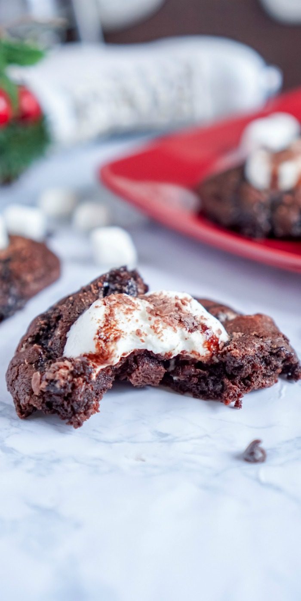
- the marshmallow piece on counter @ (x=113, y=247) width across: 1.4 cm
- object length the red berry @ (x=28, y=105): 1.4 cm
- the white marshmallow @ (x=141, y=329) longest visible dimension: 3.9 cm
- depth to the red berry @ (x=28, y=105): 34.3 cm
